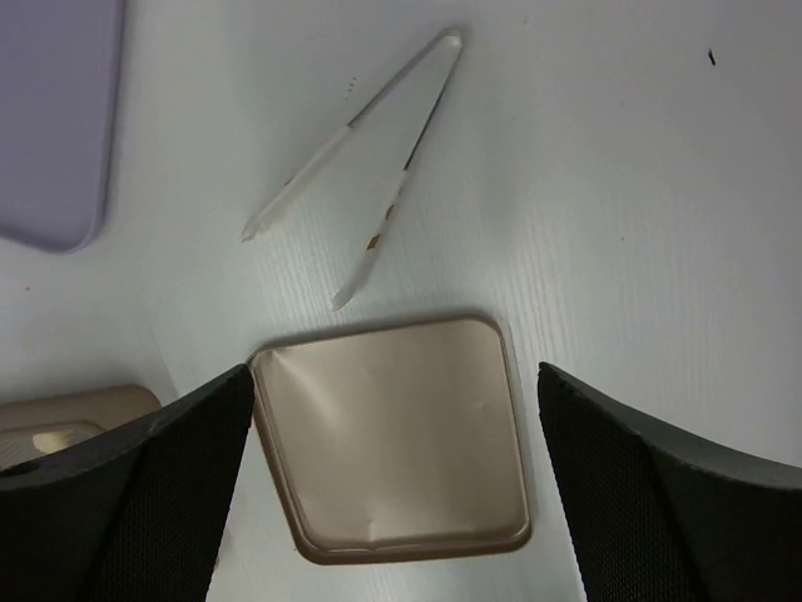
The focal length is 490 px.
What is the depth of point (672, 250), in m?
0.296
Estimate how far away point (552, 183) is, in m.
0.293
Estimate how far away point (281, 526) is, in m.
0.395
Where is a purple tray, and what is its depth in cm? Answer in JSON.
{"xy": [59, 47], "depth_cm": 30.5}
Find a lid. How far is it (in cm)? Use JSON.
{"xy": [389, 429], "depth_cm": 35.4}
